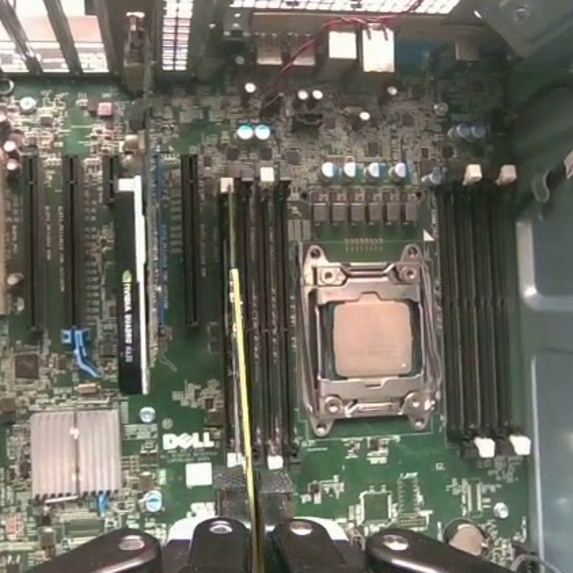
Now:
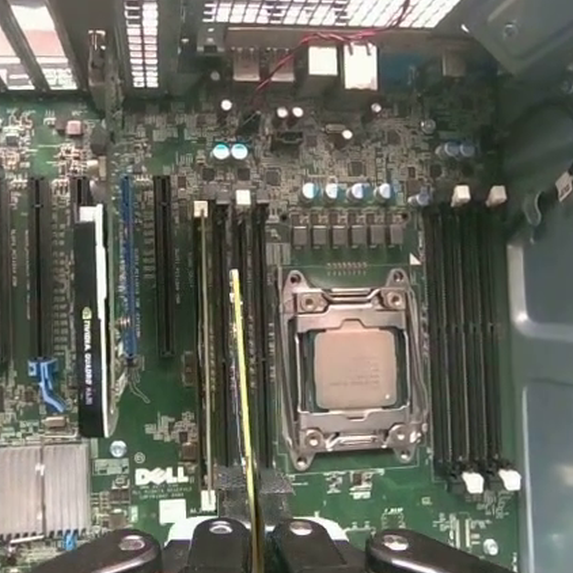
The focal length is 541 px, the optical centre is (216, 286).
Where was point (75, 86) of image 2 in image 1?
[106, 69]
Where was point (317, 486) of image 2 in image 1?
[335, 452]
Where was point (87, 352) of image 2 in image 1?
[128, 314]
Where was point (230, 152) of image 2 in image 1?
[253, 133]
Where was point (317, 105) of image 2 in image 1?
[335, 88]
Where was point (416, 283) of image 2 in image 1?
[429, 258]
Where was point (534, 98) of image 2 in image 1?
[543, 81]
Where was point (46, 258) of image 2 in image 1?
[79, 233]
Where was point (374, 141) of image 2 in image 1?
[389, 123]
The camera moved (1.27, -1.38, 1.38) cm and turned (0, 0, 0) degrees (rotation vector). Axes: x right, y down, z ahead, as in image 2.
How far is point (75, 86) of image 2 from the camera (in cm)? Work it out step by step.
Match in image 1: (106, 69)
Lens distortion: small
Corrected for the turn = (106, 69) rotated by (0, 0, 0) degrees = (106, 69)
Parallax in x = 106 − 75 = 31 px
Pixels from centre = 106 − 216 = -110 px
Depth = (focal length × move right − pixels from centre × move ahead) ÷ parallax = (541 × 1.27 − (-110) × 1.38) ÷ 31 = (687.07 − (-151.8)) ÷ 31 = 838.87 ÷ 31 = 27.1 cm
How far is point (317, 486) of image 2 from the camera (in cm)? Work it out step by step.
Match in image 1: (335, 452)
Lens distortion: small
Corrected for the turn = (335, 452) rotated by (0, 0, 0) degrees = (335, 452)
Parallax in y = 452 − 486 = -34 px
Pixels from centre = 452 − 286 = 166 px
Depth = (focal length × move down − pixels from centre × move ahead) ÷ parallax = (541 × (-1.38) − 166 × 1.38) ÷ (-34) = (-746.58 − 229.08) ÷ (-34) = -975.66 ÷ (-34) = 28.7 cm
